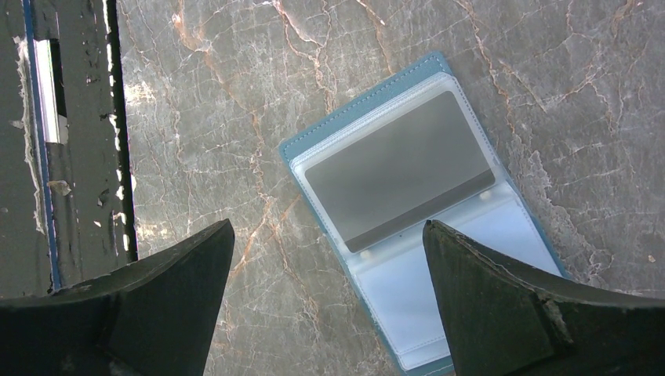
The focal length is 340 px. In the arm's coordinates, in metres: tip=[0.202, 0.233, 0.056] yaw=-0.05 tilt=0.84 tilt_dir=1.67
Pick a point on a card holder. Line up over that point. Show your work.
Card holder: at (394, 164)
Where the gripper would land: (339, 216)
Offset right in the image: about 0.030 m
Offset up in the image: about 0.029 m
Image right, in the arm's axes = (cos(yaw), sin(yaw)) = (cos(-0.05), sin(-0.05)) = (0.999, -0.050)
Image up, in the arm's axes = (-sin(yaw), cos(yaw)) = (0.050, 0.999)
Move = offset right * image right + offset up * image up = 0.030 * (0.999, -0.050) + 0.029 * (0.050, 0.999) = (0.031, 0.027) m
New position = tip + move = (0.202, 0.233) + (0.031, 0.027) = (0.233, 0.260) m
Length of the move = sqrt(0.031^2 + 0.027^2) = 0.041 m
Lined up to begin with (within 0.02 m)? 0.041 >= 0.02, so no
